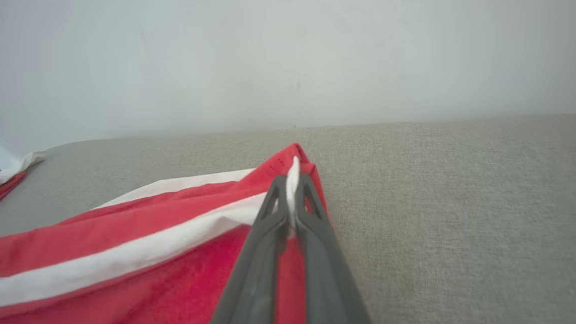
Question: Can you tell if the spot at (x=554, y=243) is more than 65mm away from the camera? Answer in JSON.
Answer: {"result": true}

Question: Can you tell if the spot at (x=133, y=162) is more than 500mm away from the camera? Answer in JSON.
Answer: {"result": false}

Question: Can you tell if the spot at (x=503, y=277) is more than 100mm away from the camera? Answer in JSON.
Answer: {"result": true}

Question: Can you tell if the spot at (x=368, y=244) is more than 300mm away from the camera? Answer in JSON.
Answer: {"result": false}

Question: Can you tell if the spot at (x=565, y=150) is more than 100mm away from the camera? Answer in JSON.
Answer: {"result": true}

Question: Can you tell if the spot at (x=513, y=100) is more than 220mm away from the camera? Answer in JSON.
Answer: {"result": true}

